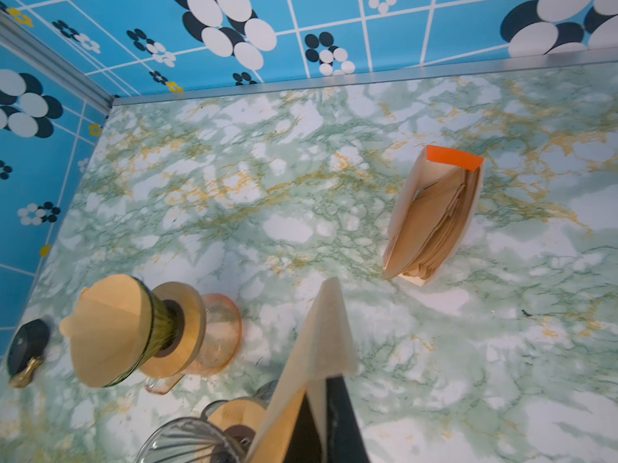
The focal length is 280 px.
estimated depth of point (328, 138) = 44.6 centimetres.
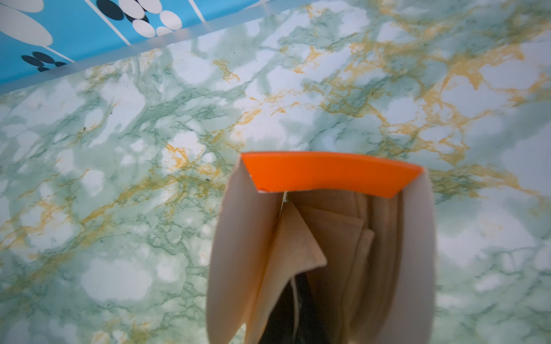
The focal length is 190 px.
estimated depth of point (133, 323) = 17.9 centimetres.
